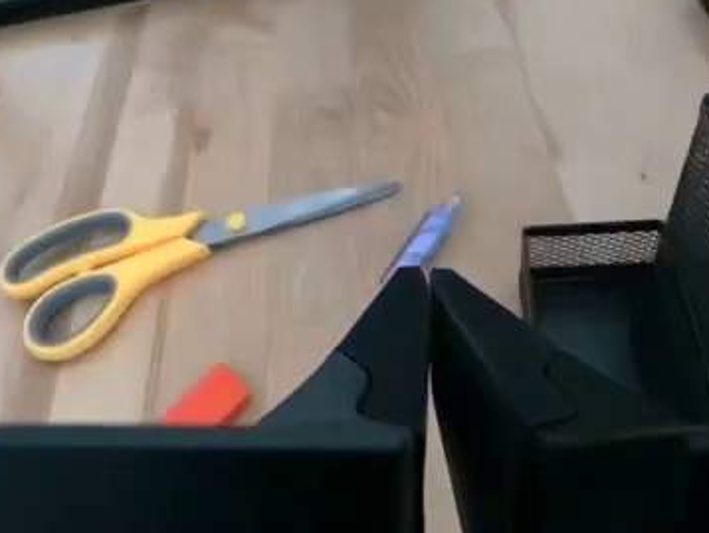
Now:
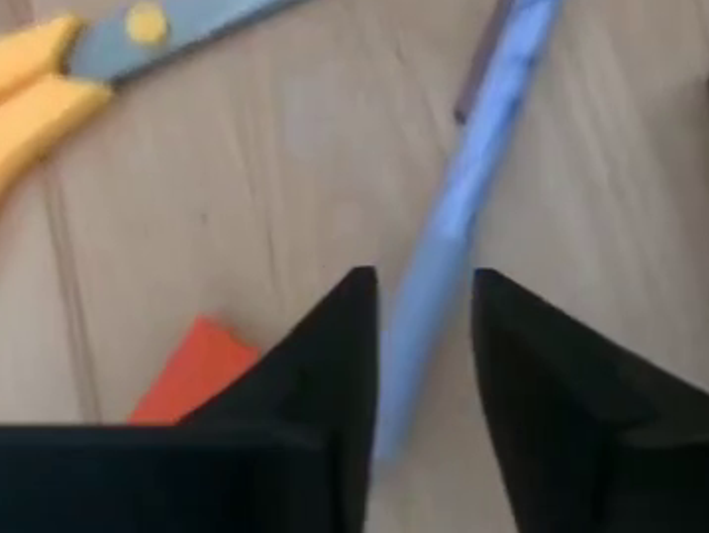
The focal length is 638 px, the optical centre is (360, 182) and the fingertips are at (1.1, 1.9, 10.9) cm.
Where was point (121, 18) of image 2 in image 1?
[225, 217]
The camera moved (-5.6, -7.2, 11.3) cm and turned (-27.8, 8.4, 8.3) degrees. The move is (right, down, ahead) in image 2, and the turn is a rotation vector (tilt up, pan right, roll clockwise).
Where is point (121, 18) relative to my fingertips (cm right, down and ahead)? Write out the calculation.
In image 1: (225, 217)
Lens distortion: small
Without the rotation = (225, 217) rotated by (27.8, -8.4, -8.3) degrees = (87, -85)
Shift in y = -85 - 18 = -103 px
Pixels from centre = -85 - 182 = -267 px
Depth = (focal length · move down - pixels from centre · move ahead) / shift = (638 · (-7.2) - (-267) · 11.3) / (-103) = (-4593.6 - (-3017.1)) / (-103) = -1576.5 / (-103) = 15.3 cm
Right of the camera = (x - centre x) · depth / focal length = (121 - 360) · 15.3 / 638 = -5.7 cm
Down from the camera = (y - centre y) · depth / focal length = (18 - 182) · 15.3 / 638 = -3.9 cm
From the fingertips = (right, down, depth) - fingertips = (-5.7, -3.9, 15.3) - (1.1, 1.9, 10.9) = (-6.8, -5.8, 4.4) cm
Between the fingers? no
